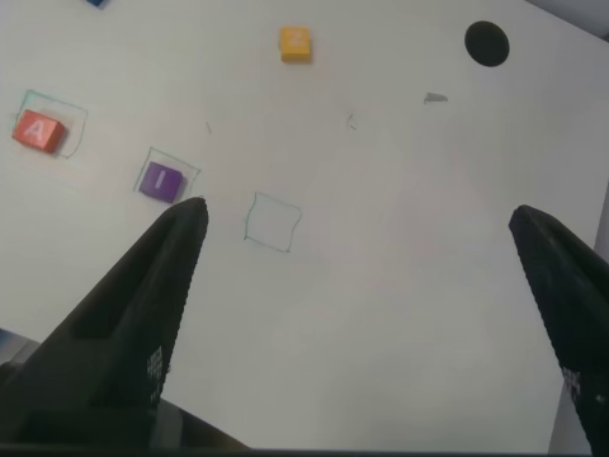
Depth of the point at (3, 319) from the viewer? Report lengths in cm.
Around 37.3 cm.
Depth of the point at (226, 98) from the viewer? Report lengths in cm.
Around 42.8 cm.
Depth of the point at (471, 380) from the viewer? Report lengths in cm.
Around 42.1 cm.
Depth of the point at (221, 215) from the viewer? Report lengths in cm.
Around 41.2 cm.
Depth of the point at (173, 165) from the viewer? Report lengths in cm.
Around 41.1 cm.
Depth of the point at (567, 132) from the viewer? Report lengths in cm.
Around 48.0 cm.
